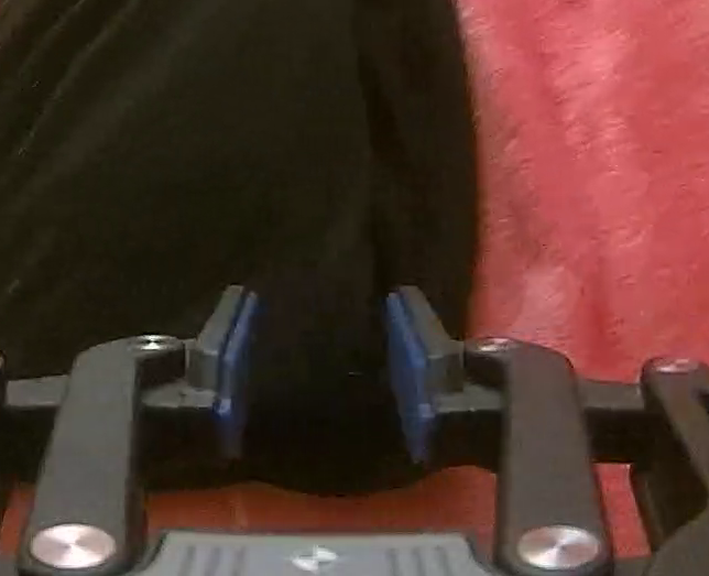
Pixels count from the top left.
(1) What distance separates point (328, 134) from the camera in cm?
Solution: 20.3 cm.
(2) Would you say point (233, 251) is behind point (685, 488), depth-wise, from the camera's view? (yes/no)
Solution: Yes.
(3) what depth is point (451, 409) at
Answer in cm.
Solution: 9.7 cm.
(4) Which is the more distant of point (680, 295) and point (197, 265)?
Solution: Point (197, 265).
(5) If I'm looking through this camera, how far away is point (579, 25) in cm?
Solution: 20.0 cm.
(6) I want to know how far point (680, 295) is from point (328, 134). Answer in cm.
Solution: 9.4 cm.
